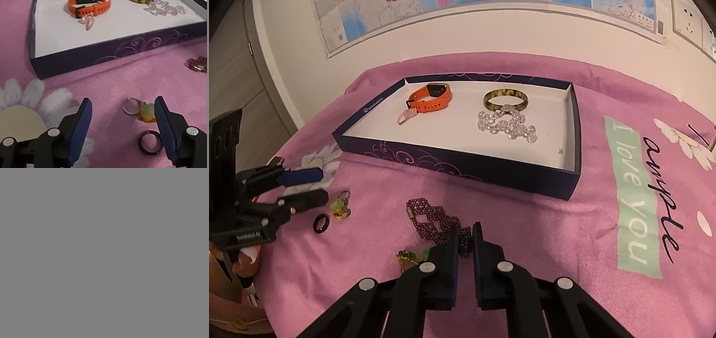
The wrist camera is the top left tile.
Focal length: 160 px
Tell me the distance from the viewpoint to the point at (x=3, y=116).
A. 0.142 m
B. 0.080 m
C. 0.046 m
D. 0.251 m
A
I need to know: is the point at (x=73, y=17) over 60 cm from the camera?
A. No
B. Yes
A
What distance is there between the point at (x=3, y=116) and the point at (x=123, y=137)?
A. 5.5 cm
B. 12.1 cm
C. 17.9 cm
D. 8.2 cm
B
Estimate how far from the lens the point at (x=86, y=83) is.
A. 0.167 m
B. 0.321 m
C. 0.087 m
A
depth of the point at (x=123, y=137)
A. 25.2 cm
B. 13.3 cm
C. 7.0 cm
B
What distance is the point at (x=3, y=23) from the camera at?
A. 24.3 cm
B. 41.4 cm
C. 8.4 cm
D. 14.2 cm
A
